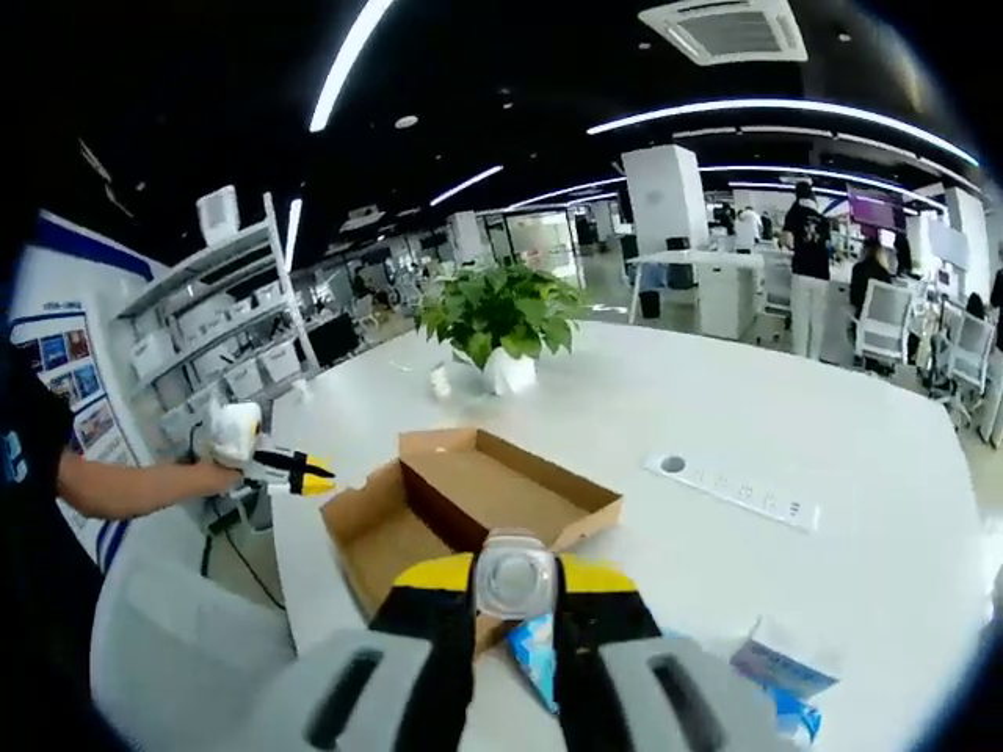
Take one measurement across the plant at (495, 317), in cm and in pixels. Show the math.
Actual size ≈ 35.8 cm
Edge pixels: (424, 326), (580, 307)
Apparent size = sqrt((580 - 424)^2 + (326 - 307)^2) = 157 px
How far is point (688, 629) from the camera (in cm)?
24.5
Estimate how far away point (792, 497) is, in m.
0.333
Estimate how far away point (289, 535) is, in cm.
48.1
